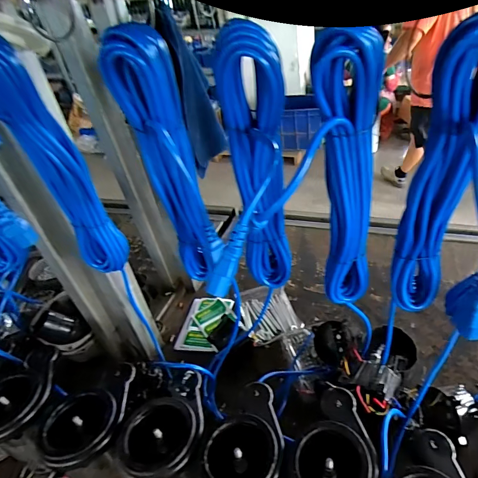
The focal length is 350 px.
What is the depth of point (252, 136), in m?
0.377
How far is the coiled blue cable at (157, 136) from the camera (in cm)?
41.8
